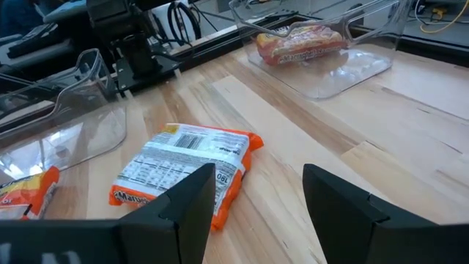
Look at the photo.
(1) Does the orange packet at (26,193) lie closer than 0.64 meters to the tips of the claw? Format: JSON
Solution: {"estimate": true}
